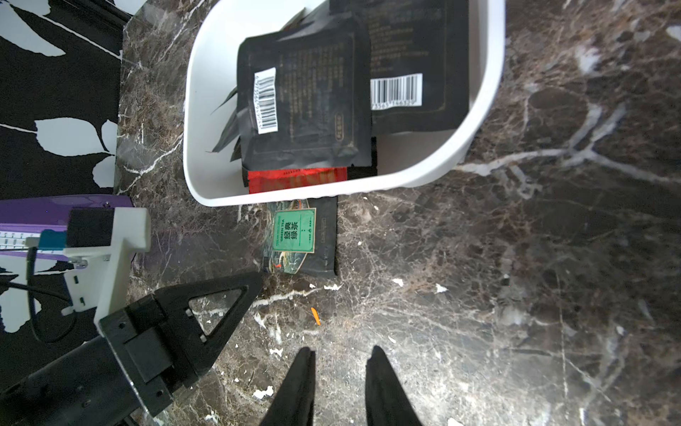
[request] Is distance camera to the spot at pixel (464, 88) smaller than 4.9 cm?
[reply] no
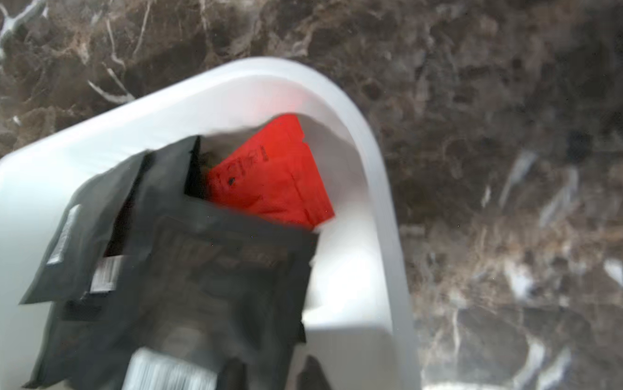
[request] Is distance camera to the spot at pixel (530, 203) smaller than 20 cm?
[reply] yes
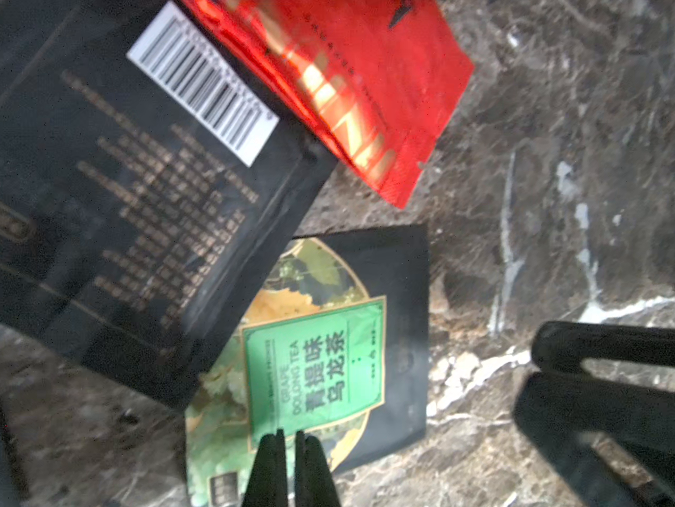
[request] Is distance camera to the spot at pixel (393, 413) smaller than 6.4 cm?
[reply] no
